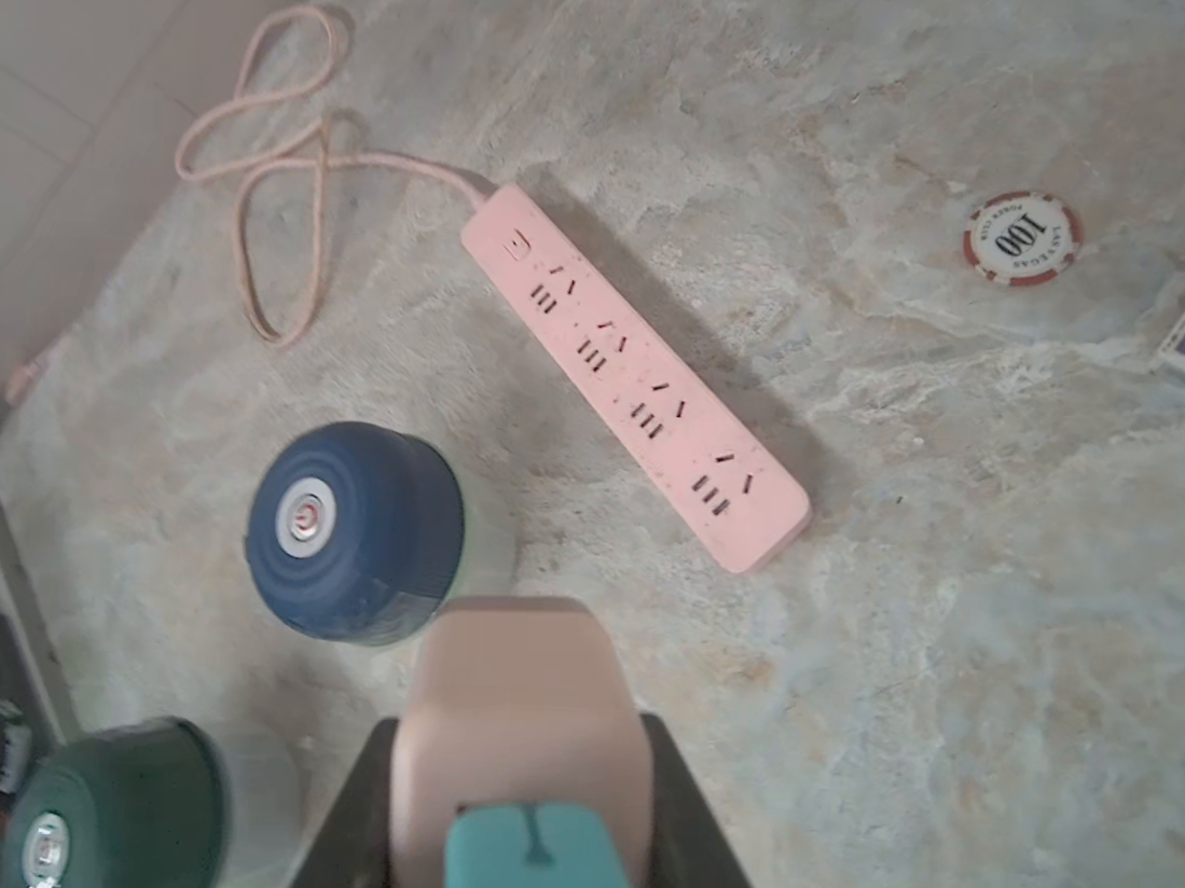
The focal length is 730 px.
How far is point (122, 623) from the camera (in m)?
0.49
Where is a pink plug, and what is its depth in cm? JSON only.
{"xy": [518, 681], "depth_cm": 8.2}
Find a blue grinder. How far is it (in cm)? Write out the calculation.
Location: (355, 530)
Opposite edges: (249, 512), (464, 555)
Span in the image = √((464 - 249)² + (555 - 512)²) = 219 px
Actual span ≈ 9.4 cm
Distance from the camera = focal length · actual span / span in the image = 730 · 9.4 / 219 = 31.3 cm
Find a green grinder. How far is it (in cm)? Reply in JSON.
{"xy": [112, 838], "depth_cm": 30.1}
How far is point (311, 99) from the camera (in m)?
0.58
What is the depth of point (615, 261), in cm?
40.3
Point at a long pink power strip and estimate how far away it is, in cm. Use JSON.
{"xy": [634, 380], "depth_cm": 34.4}
